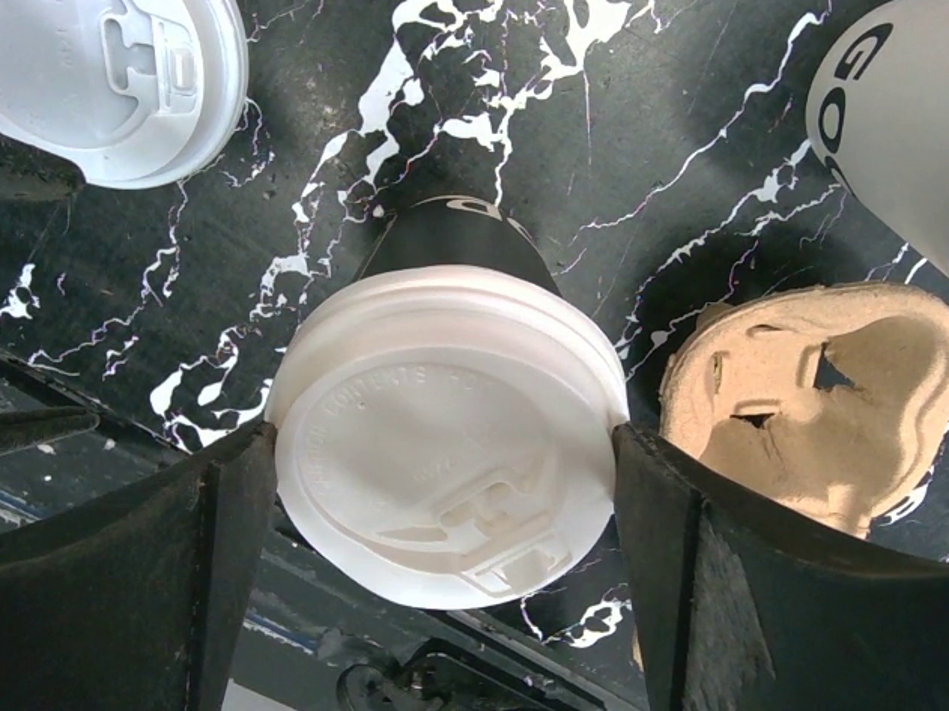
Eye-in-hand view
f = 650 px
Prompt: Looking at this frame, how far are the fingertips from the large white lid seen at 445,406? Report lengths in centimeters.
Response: 1.5 centimeters.

